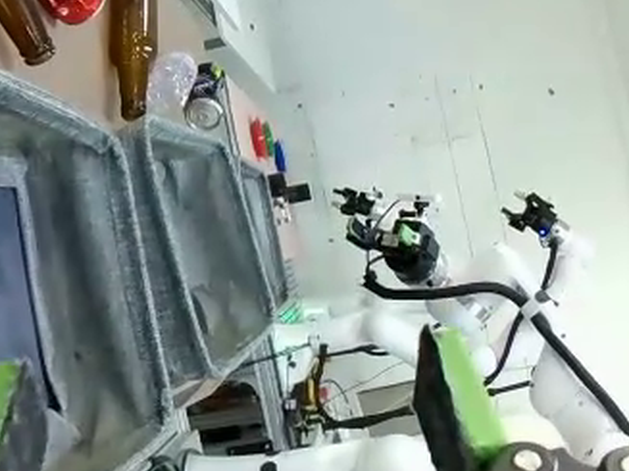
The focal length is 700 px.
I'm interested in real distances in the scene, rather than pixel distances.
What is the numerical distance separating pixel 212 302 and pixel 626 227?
3.665 m

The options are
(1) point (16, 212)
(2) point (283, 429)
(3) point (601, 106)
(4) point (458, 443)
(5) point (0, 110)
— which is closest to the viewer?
(4) point (458, 443)

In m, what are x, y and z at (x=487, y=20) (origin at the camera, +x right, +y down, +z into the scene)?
(1.046, -1.234, 3.897)

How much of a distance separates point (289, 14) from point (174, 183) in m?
3.345

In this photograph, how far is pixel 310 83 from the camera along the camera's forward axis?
3.927 m

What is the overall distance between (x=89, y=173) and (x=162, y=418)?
0.180 m

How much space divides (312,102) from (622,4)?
1934mm

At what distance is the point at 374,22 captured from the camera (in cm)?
391.1

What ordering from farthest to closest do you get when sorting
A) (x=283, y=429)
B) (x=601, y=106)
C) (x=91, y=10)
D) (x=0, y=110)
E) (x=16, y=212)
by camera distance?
(x=601, y=106) > (x=283, y=429) > (x=91, y=10) > (x=16, y=212) > (x=0, y=110)

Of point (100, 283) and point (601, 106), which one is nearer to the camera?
point (100, 283)

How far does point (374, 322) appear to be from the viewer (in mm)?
2305

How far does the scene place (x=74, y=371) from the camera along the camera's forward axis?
1.545 feet

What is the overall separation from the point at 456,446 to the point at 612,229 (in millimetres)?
4168

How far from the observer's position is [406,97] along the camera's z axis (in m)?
3.937

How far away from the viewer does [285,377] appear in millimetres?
2182

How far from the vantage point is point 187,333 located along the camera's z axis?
517 millimetres

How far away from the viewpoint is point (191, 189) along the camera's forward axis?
79.3 centimetres

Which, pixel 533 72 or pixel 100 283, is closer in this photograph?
pixel 100 283

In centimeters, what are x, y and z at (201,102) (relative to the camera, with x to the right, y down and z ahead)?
(-16.9, -20.0, 102.7)

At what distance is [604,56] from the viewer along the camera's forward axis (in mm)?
3868

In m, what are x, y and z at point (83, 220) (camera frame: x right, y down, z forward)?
(-0.162, -0.010, 0.473)

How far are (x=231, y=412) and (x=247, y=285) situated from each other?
5.857ft

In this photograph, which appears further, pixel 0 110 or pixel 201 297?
pixel 201 297
